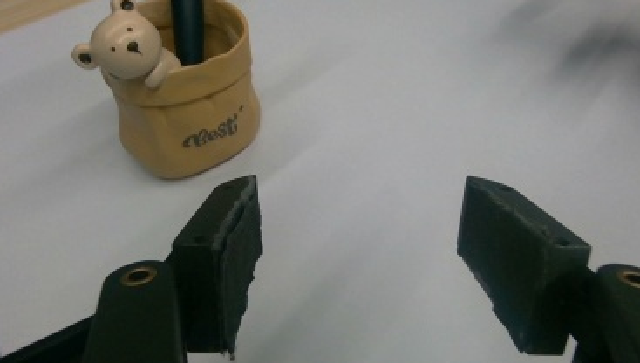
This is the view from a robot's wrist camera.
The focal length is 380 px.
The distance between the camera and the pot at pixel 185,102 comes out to 0.192m.
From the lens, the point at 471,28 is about 0.355m away.
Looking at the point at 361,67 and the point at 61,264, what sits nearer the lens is the point at 61,264.
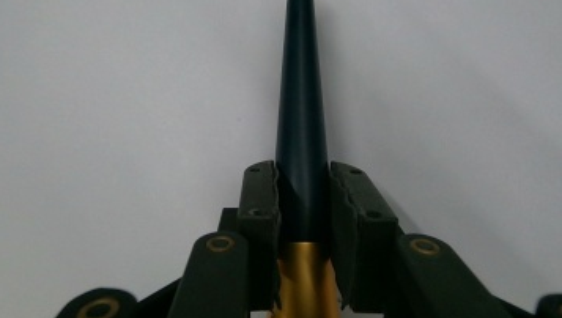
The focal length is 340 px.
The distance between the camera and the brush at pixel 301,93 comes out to 0.093m.
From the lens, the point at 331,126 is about 0.129m away.
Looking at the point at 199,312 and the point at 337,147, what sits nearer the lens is the point at 199,312.
